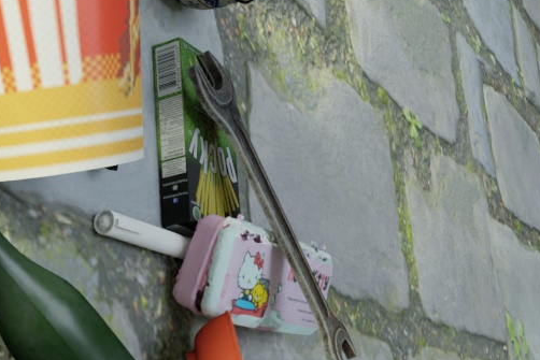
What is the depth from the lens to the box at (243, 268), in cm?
78.5
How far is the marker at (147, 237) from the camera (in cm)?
70.4
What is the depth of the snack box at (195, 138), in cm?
77.5
